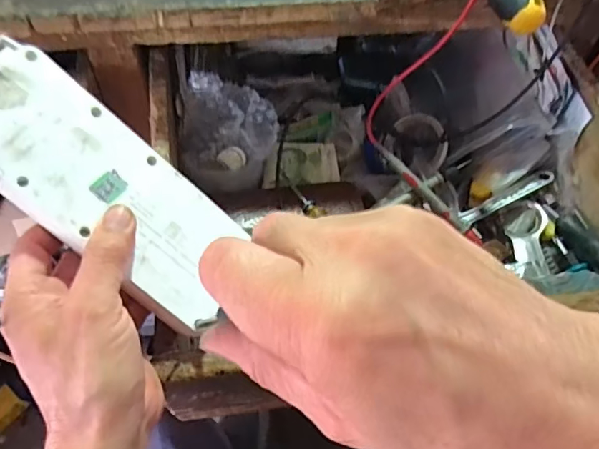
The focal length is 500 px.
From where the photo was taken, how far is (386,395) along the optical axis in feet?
0.47

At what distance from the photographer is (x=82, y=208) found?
0.909ft

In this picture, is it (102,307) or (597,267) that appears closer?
(102,307)

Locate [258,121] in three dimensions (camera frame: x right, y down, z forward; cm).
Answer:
(-3.6, -9.0, 43.6)

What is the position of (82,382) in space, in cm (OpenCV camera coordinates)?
(-10.3, 7.5, 23.5)

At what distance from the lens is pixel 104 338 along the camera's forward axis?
24.3 centimetres

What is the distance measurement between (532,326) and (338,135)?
0.36 meters

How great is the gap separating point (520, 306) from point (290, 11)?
0.931 feet

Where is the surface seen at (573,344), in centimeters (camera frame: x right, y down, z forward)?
(8.5, 3.8, 16.0)

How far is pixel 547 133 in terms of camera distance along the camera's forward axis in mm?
470

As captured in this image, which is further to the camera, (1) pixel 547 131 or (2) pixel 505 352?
(1) pixel 547 131

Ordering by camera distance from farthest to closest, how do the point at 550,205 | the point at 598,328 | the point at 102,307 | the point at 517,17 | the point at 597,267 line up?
the point at 550,205
the point at 597,267
the point at 517,17
the point at 102,307
the point at 598,328

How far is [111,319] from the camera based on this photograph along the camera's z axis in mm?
250

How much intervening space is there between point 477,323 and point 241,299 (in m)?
0.07

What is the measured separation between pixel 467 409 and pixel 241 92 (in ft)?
1.13

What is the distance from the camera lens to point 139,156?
297mm

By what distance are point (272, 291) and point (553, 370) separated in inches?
3.43

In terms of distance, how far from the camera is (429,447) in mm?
153

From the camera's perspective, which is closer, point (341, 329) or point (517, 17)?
point (341, 329)

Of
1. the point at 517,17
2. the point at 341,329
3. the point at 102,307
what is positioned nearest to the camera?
the point at 341,329

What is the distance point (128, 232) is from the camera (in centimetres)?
27.6

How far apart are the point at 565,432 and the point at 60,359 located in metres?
0.21

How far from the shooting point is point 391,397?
14.4 cm
